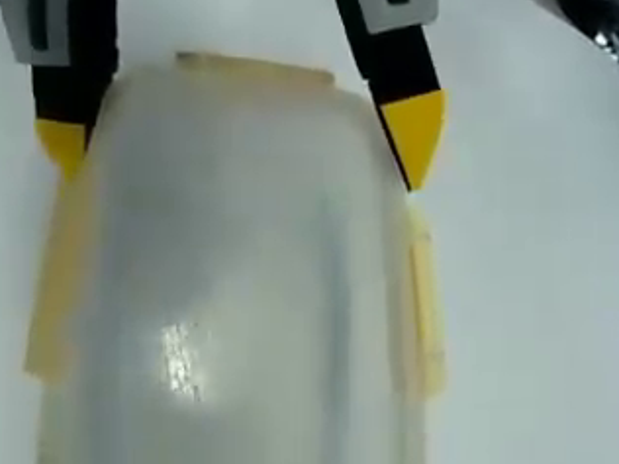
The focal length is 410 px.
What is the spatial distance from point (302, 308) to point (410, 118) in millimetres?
73

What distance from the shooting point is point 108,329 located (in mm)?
121

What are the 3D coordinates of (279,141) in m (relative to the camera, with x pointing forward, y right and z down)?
(0.170, -0.011, -0.038)

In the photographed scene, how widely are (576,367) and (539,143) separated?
0.19 meters

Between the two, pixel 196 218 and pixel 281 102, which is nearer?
pixel 196 218

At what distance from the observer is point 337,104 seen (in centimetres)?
18.4

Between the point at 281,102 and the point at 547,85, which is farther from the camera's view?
the point at 547,85

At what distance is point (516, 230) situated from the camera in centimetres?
26.3

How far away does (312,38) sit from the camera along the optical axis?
0.29 m

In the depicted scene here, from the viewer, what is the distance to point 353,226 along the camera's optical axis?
16.4 cm

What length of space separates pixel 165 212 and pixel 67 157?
42 mm

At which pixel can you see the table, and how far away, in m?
(576, 345), 0.242 m

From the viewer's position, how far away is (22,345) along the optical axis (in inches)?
5.59

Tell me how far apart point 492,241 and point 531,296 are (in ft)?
0.14

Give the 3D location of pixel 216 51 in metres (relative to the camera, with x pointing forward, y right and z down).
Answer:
(0.255, -0.055, -0.123)

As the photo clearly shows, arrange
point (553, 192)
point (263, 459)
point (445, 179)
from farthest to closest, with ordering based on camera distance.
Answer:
1. point (553, 192)
2. point (445, 179)
3. point (263, 459)

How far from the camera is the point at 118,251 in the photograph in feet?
0.44

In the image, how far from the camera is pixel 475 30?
0.40m
